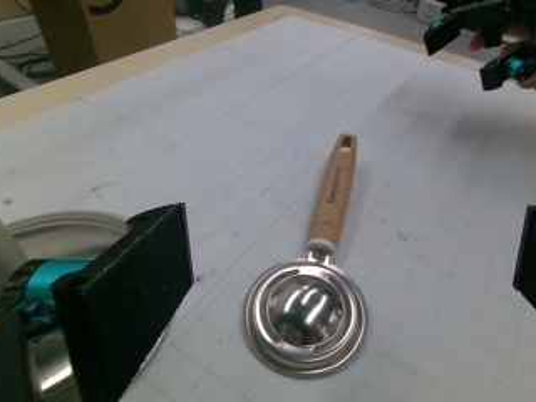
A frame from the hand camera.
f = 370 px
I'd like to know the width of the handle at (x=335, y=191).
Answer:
About 22mm
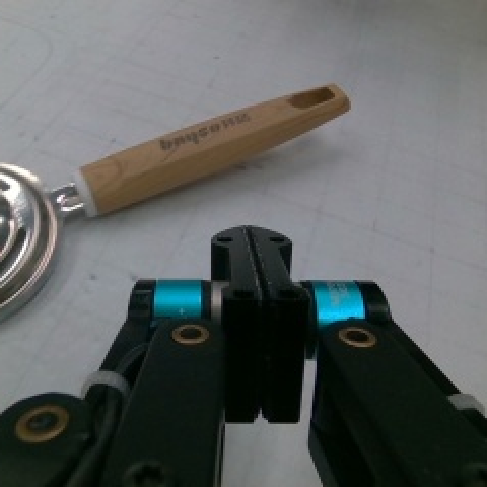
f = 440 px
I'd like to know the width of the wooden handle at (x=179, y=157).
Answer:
About 20mm
